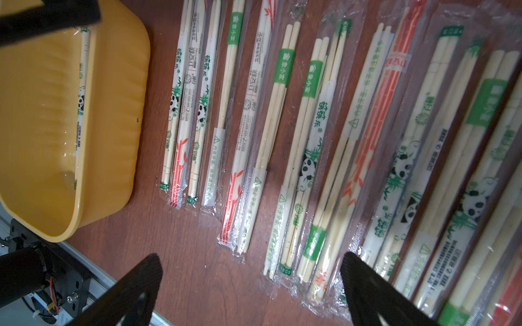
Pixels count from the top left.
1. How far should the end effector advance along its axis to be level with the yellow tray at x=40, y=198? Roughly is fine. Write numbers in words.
one hundred seventeen millimetres
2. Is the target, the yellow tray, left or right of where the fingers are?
left
